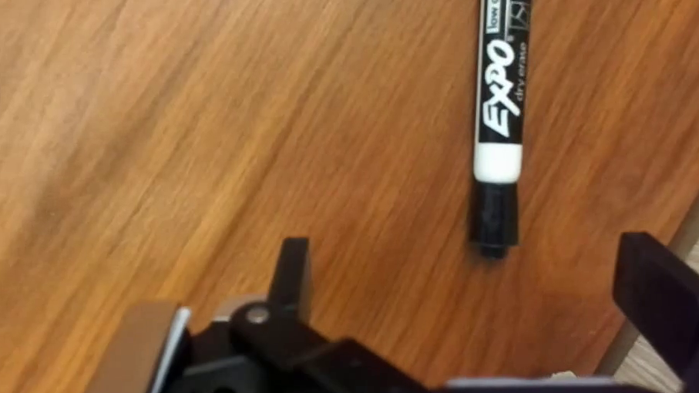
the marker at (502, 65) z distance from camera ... 195mm
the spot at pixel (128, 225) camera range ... 204mm
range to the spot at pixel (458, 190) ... 212mm
